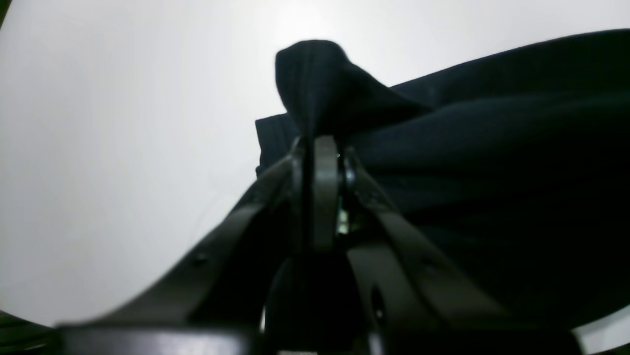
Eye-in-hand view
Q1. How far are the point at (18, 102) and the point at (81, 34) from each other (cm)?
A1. 10.7 cm

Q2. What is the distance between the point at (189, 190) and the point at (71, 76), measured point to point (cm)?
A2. 19.4 cm

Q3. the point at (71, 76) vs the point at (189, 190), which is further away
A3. The point at (71, 76)

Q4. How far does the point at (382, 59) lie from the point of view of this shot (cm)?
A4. 19.7 cm

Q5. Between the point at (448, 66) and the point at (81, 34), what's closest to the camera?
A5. The point at (448, 66)

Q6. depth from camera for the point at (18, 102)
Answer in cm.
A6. 28.7 cm

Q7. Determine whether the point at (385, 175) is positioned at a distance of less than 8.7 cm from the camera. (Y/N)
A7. N

